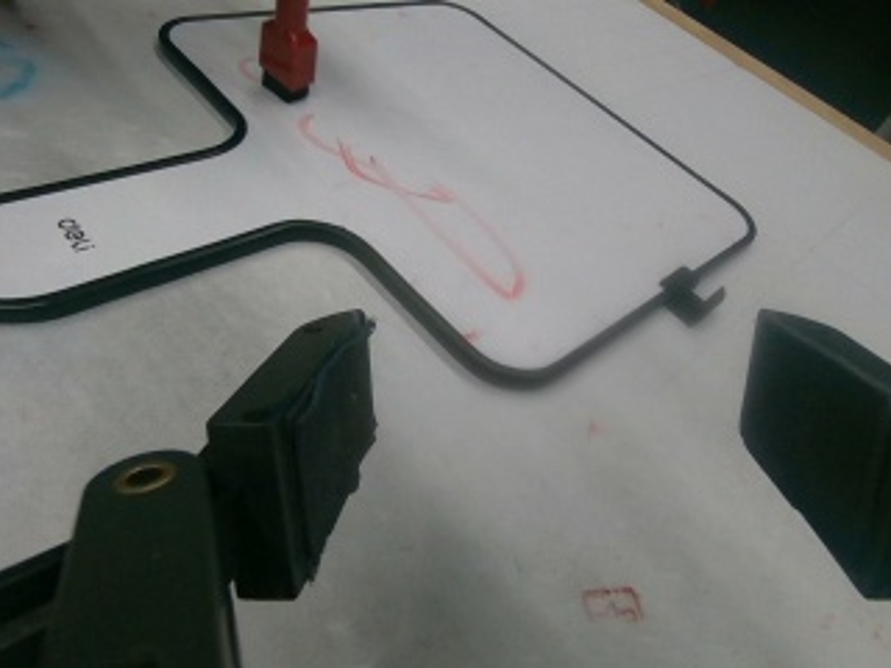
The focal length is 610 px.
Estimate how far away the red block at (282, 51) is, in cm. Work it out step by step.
True size ≈ 1.9 cm
Endpoints: (260, 51), (316, 51)
Apparent size = 316 − 260 = 56 px
Depth = focal length × true size / apparent size = 610 × 1.9 / 56 = 20.7 cm
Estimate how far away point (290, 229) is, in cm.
17.4
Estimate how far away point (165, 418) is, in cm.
13.1
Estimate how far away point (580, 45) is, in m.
0.34
